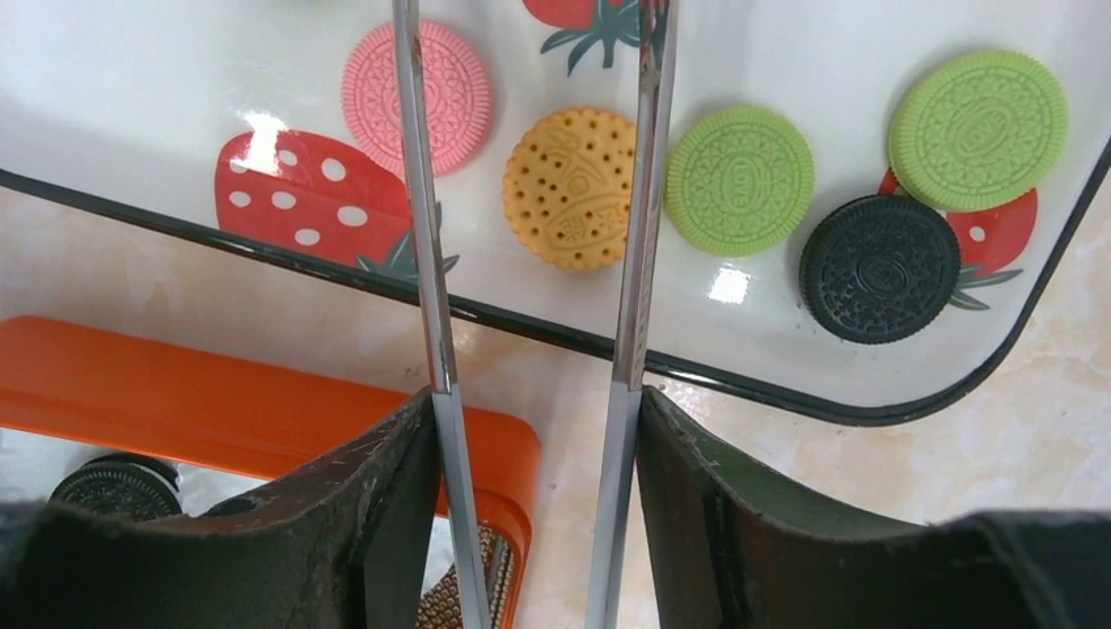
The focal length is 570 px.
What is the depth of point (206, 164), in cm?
17.9
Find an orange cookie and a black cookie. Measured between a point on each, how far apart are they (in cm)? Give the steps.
Orange cookie: pixel (569, 169), depth ≈ 16.8 cm
Black cookie: pixel (881, 252), depth ≈ 17.0 cm
Offset across the image ≈ 9.7 cm
Depth offset = 17.0 - 16.8 = 0.2 cm
Straight-line distance = √(offset across the image² + depth offset²) = √(9.7² + 0.2²) = 9.7 cm
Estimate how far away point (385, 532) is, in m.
0.09
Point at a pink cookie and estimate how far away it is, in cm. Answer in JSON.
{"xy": [456, 84], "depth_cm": 16.8}
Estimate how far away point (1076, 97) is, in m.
0.16
